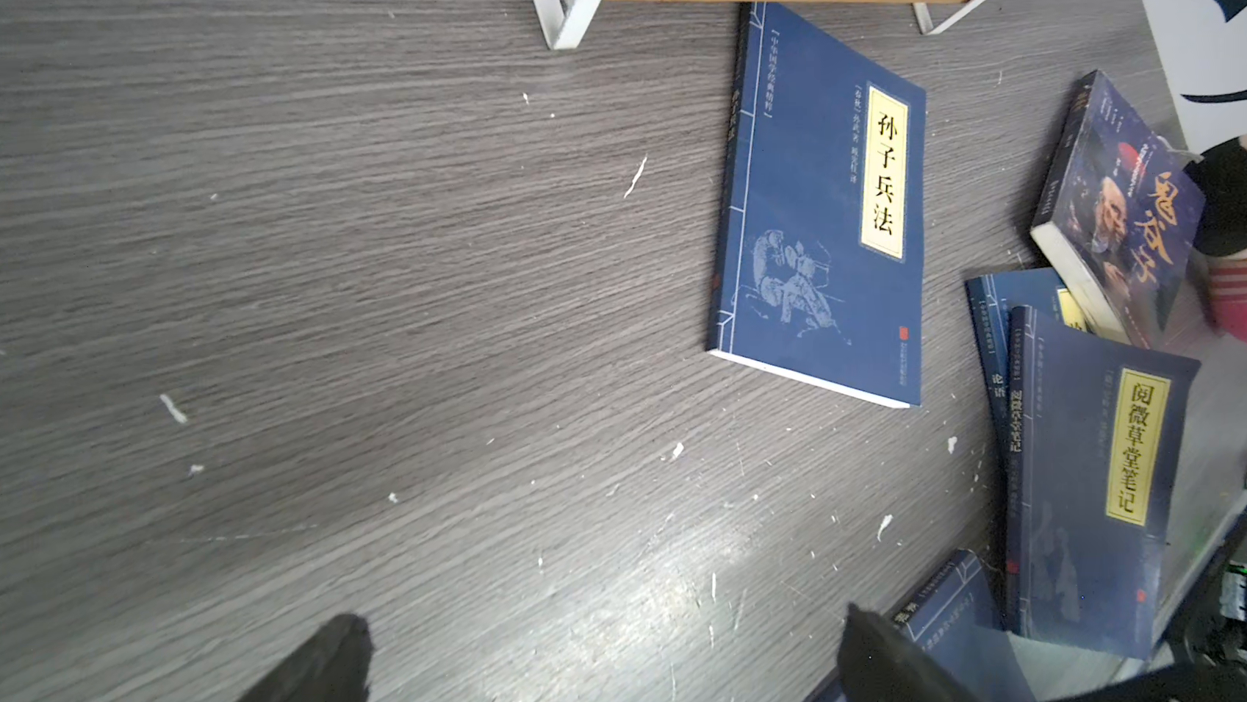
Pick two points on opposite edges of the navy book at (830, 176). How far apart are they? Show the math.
Real size ≈ 18.7 cm
Opposite edges: (812, 384), (843, 45)
Size in the image = √((843 - 812)² + (384 - 45)²) = 340 px
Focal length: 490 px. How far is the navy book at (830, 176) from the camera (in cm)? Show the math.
Depth = focal length · real size / size in the image = 490 · 18.7 / 340 = 26.9 cm
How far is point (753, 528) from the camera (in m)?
0.228
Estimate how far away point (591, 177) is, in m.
0.215
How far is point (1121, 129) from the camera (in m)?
0.414
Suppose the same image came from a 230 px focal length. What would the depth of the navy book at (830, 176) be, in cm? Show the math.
Depth = focal length · real size / size in the image = 230 · 18.7 / 340 = 12.7 cm
